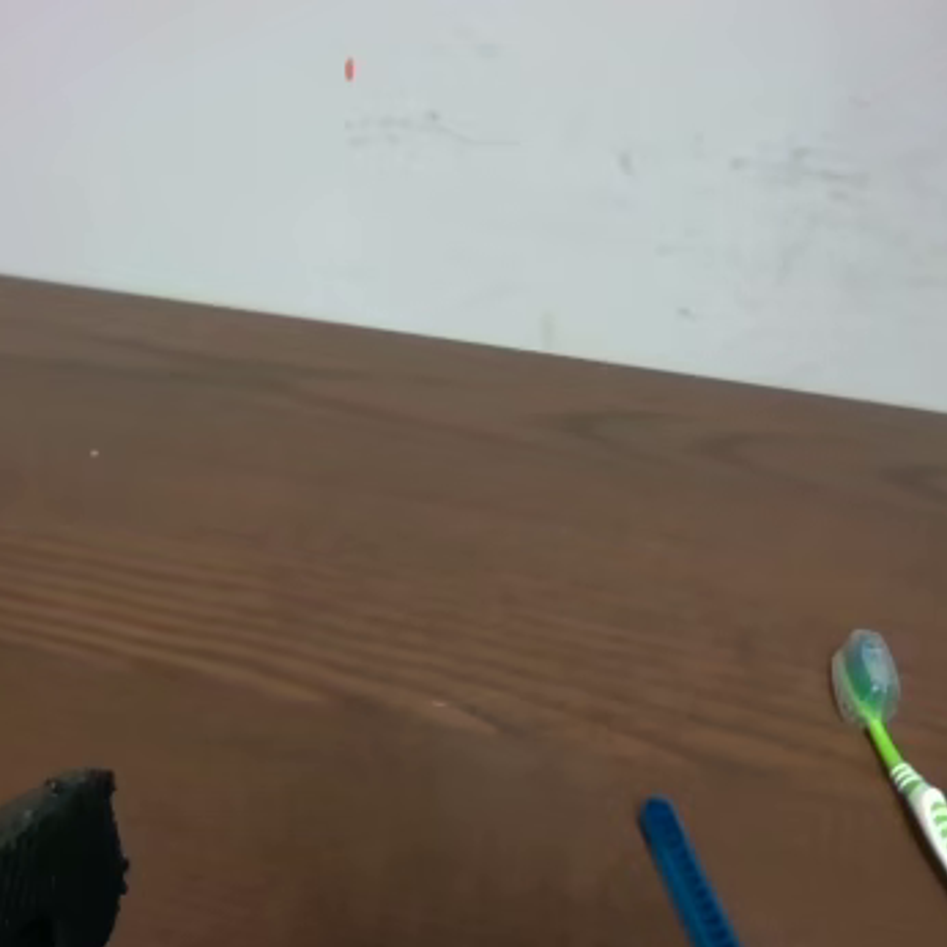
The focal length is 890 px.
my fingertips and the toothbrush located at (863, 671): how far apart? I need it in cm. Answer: About 28 cm.
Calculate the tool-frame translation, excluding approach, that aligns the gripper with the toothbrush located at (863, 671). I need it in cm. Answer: 13 cm right, 14 cm down.
